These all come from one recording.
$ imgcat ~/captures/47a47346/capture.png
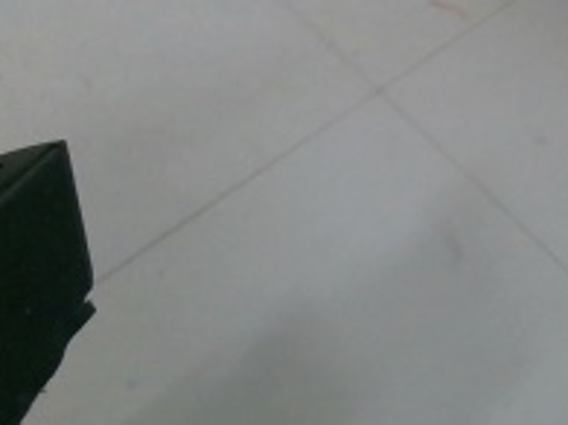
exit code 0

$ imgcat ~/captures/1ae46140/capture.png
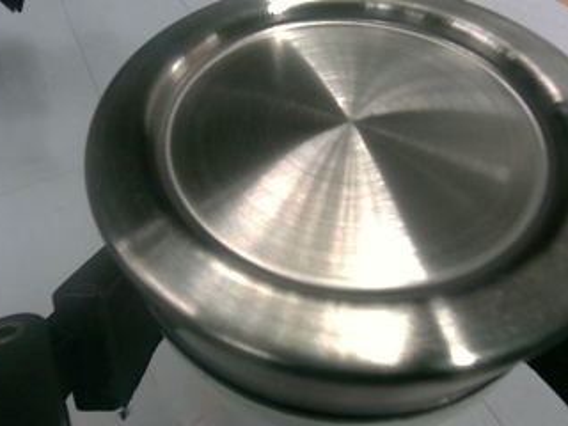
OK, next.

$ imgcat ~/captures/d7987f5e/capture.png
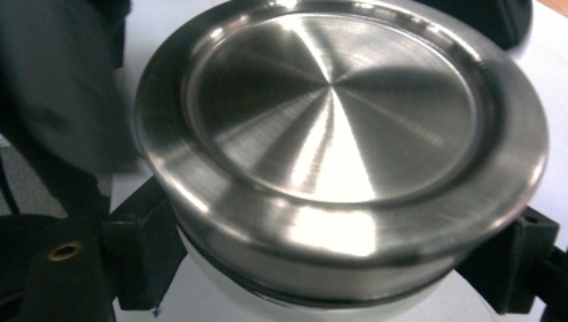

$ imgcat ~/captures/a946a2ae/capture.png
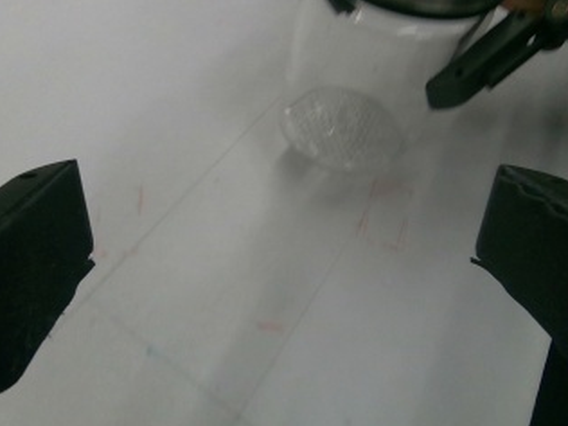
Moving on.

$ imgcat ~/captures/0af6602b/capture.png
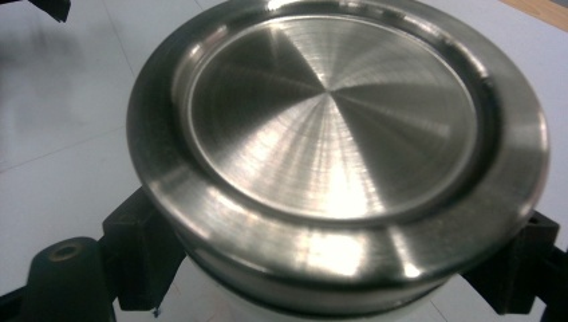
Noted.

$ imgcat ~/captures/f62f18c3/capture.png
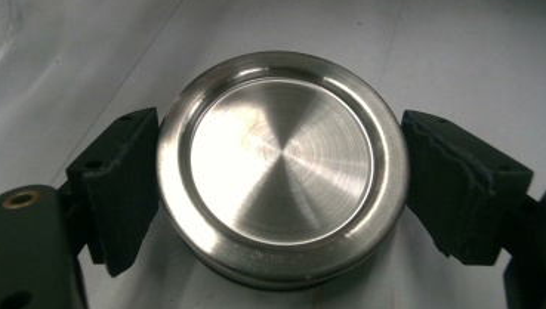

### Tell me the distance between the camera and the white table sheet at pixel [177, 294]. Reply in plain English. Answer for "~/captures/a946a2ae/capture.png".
The camera sees the white table sheet at pixel [177, 294] at a depth of 19.2 cm.

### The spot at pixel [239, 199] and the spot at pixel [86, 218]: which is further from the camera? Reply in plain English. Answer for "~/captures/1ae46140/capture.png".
Checking the spot at pixel [239, 199] against the spot at pixel [86, 218], the farther from the camera turns out to be the spot at pixel [86, 218].

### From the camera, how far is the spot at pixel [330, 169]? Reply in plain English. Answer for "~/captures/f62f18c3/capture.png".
The estimated depth of the spot at pixel [330, 169] from the camera is 8.4 cm.

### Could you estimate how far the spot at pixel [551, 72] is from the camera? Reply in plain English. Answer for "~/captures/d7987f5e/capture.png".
The estimated depth of the spot at pixel [551, 72] from the camera is 27.9 cm.

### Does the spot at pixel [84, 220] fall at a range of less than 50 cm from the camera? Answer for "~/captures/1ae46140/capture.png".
Yes.

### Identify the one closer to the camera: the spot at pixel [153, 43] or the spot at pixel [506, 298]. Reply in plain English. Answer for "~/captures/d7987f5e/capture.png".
Of the spot at pixel [153, 43] and the spot at pixel [506, 298], the shallower in depth is the spot at pixel [506, 298].

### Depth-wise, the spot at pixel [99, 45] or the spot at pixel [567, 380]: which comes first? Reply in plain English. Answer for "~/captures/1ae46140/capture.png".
When the spot at pixel [99, 45] and the spot at pixel [567, 380] are compared by distance to the camera, the closer is the spot at pixel [567, 380].

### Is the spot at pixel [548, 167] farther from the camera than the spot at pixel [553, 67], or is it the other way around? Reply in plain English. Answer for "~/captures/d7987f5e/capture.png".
Comparing the spot at pixel [553, 67] and the spot at pixel [548, 167], the more distant object is the spot at pixel [553, 67].

